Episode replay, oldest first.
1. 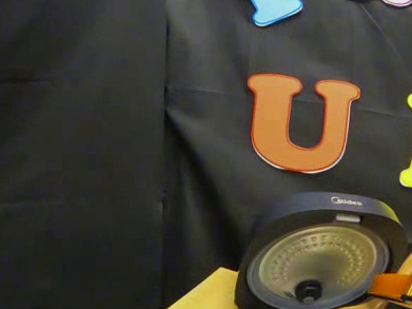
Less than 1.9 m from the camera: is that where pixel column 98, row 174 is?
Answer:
Yes
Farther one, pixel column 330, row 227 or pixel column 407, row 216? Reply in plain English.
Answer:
Pixel column 407, row 216, it's more distant.
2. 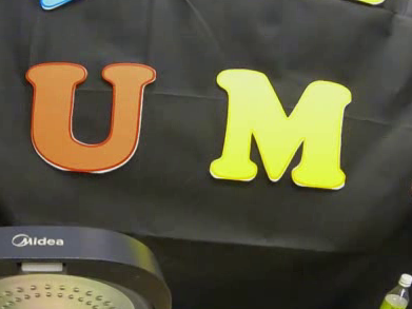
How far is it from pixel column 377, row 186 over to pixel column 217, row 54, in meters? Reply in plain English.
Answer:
Approximately 0.522 m.
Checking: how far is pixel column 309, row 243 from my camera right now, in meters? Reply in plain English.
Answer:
That's 0.766 m.
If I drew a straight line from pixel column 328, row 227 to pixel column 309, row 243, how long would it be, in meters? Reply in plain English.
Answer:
approx 0.064 m
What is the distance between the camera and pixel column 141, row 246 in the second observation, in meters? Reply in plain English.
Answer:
Pixel column 141, row 246 in the second observation sits about 0.254 m away.
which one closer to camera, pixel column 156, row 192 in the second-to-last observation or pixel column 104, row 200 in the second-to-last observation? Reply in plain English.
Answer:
Pixel column 104, row 200 in the second-to-last observation is the nearer one.
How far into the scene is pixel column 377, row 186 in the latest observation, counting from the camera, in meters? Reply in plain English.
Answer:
Close to 0.763 m.
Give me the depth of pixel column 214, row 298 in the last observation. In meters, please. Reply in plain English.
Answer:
The camera is 0.752 m from pixel column 214, row 298 in the last observation.
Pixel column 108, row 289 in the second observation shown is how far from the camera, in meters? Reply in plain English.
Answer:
The camera is 0.249 m from pixel column 108, row 289 in the second observation shown.
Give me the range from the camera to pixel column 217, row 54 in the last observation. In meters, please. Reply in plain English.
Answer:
0.756 m.
